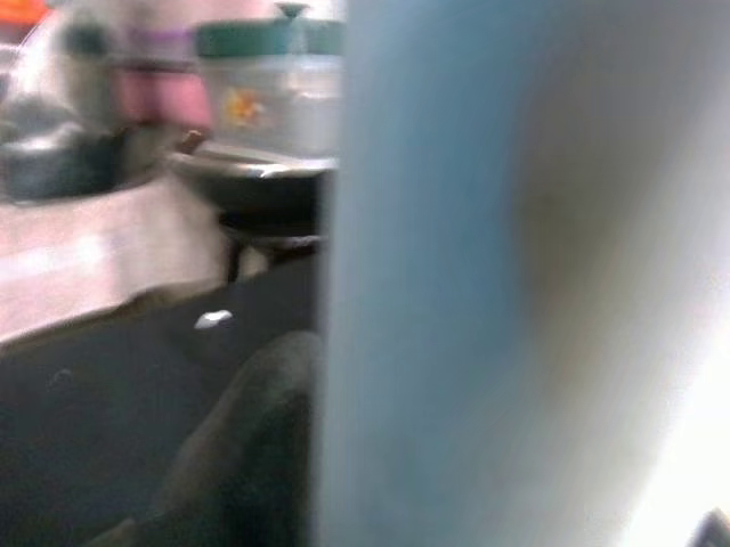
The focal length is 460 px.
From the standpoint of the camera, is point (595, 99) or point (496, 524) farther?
point (496, 524)

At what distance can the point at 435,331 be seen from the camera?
0.250ft

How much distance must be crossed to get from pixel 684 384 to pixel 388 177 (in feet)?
0.196

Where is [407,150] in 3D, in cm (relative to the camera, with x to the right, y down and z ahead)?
(0.7, -1.8, 7.2)

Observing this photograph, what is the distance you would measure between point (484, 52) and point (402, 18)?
0.53 inches

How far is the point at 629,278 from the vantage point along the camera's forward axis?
0.225 feet

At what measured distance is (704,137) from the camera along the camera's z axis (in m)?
0.061

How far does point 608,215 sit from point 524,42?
0.087ft

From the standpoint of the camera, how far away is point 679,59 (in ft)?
0.190

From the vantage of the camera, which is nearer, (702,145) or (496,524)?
(702,145)

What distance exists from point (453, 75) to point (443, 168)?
0.043 feet

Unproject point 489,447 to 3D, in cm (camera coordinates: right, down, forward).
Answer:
(2.2, 3.1, 8.0)

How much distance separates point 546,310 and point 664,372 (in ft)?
0.076

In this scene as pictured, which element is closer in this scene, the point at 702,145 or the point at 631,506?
the point at 702,145

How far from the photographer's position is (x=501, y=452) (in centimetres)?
8.0

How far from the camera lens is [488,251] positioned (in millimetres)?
70

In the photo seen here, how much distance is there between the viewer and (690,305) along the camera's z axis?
7.0 cm

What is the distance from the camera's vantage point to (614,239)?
0.067 meters

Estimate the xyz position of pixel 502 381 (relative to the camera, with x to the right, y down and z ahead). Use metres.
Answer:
(0.023, 0.018, 0.076)

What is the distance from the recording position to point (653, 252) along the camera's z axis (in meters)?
0.067
